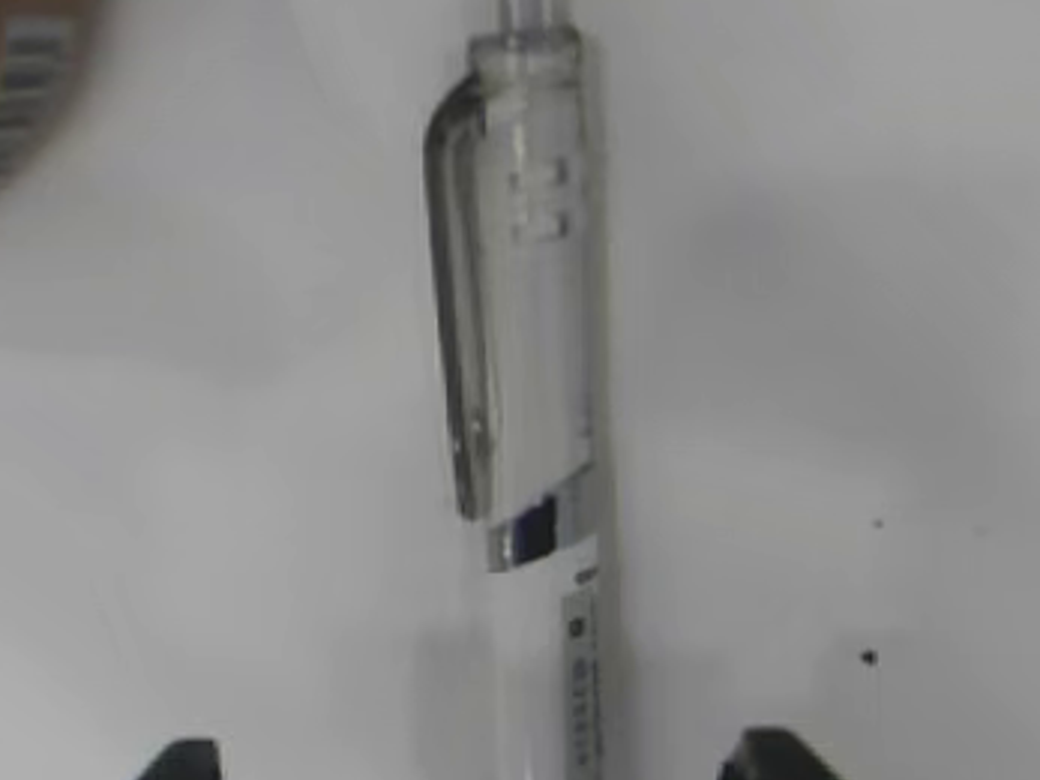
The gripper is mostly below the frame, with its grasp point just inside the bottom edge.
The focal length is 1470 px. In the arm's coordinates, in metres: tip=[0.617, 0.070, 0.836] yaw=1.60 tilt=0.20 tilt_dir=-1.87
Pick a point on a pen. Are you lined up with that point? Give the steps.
Pen: at (511, 208)
Where the gripper would land: (517, 611)
Offset right in the image ≈ -0.002 m
Offset up in the image ≈ 0.040 m
Image right, in the arm's axes = (cos(yaw), sin(yaw)) = (cos(1.60), sin(1.60)) = (-0.029, 1.000)
Image up, in the arm's axes = (-sin(yaw), cos(yaw)) = (-1.000, -0.029)
Move = offset right · image right + offset up · image up = -0.002 · (-0.029, 1.000) + 0.040 · (-1.000, -0.029) = (-0.040, -0.003) m
Target = tip + move = (0.617, 0.070) + (-0.040, -0.003) = (0.577, 0.067) m
Length of the move = √((-0.040)² + (-0.003)²) = 0.040 m
Lined up (within 0.02 m)? 0.040 ≥ 0.02, so no
